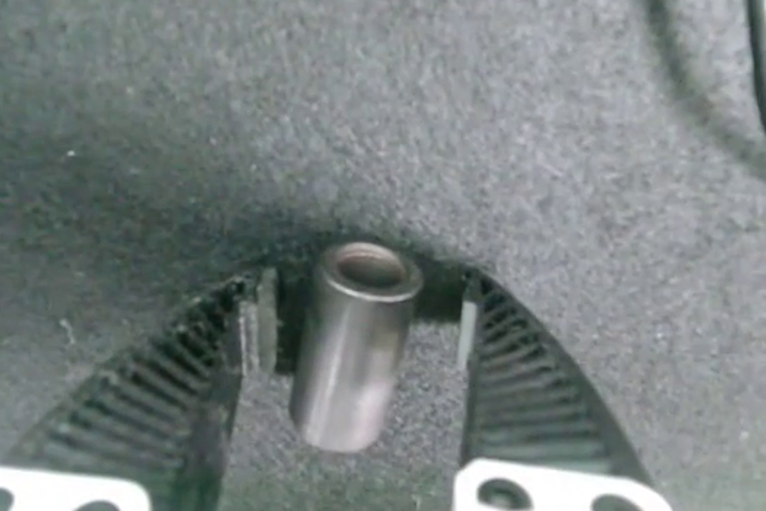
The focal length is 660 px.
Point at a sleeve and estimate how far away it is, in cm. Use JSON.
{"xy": [354, 351], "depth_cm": 12.4}
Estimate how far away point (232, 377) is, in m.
0.114
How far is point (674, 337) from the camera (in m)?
0.144
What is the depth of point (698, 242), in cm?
13.4
